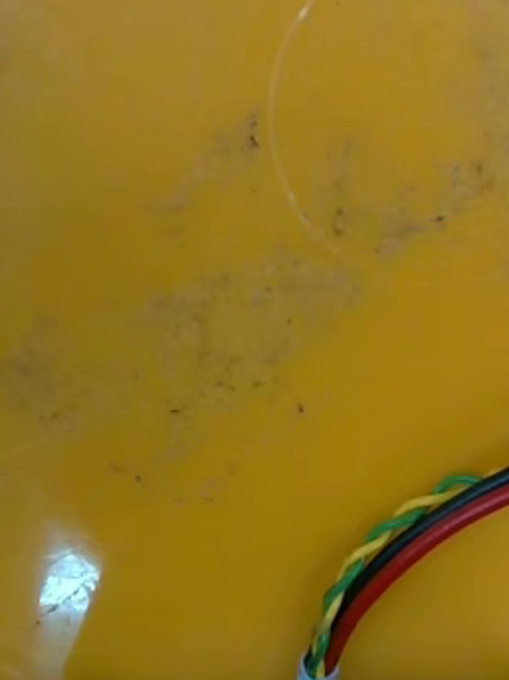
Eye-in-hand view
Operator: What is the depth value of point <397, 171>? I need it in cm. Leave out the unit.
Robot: 7.4
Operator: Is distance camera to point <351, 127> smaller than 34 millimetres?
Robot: no
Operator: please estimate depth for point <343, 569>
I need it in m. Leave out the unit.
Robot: 0.090
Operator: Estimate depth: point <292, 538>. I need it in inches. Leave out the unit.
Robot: 3.6
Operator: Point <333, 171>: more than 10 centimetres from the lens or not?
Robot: no
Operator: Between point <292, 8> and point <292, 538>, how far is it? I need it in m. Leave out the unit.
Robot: 0.056
